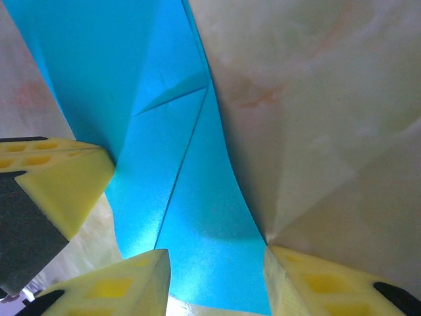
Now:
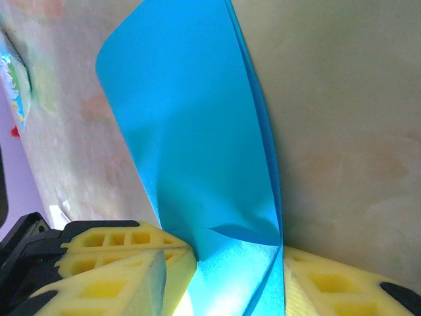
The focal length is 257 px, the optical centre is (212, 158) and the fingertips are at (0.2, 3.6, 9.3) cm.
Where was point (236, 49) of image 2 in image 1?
out of view
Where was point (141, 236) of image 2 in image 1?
[46, 144]
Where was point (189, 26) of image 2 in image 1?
out of view
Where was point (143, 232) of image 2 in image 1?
[50, 142]
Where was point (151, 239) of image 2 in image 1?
[58, 145]
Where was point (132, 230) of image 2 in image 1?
[37, 142]
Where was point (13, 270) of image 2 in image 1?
out of view
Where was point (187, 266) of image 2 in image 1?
[100, 165]
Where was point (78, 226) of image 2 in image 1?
out of view
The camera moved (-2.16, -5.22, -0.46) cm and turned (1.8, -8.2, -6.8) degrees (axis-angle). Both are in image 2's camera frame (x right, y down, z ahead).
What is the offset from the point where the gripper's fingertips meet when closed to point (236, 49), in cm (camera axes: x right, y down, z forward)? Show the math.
Same point in image 1: out of view, so can't triangulate
Estimated depth: about 8.4 cm
Right of the camera = (x - centre x) * depth / focal length = (236 - 212) * 8.4 / 257 = 0.8 cm
Down from the camera = (y - centre y) * depth / focal length = (49 - 158) * 8.4 / 257 = -3.6 cm
From the fingertips = (right, down, depth) - fingertips = (0.8, -3.6, 8.4) - (0.2, 3.6, 9.3) = (0.6, -7.2, -0.9) cm
Between the fingers? no
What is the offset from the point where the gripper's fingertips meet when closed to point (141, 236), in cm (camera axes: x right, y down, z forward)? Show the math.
Same point in image 1: (46, 144)
Lens distortion: small
Corrected for the turn = (46, 144) rotated by (-1.8, 8.2, 6.8) degrees = (96, 137)
Shift in y = 137 - 236 = -99 px
Pixels from centre = 137 - 158 = -21 px
Depth = (focal length * move down - pixels from centre * move ahead) / shift = (257 * (-5.22) - (-21) * (-0.46)) / (-99) = (-1341.54 - 9.66) / (-99) = -1351.2 / (-99) = 13.6 cm
Right of the camera = (x - centre x) * depth / focal length = (141 - 212) * 13.6 / 257 = -3.8 cm
Down from the camera = (y - centre y) * depth / focal length = (236 - 158) * 13.6 / 257 = 4.1 cm
From the fingertips = (right, down, depth) - fingertips = (-3.8, 4.1, 13.6) - (0.2, 3.6, 9.3) = (-4.0, 0.5, 4.3) cm
Between the fingers? no
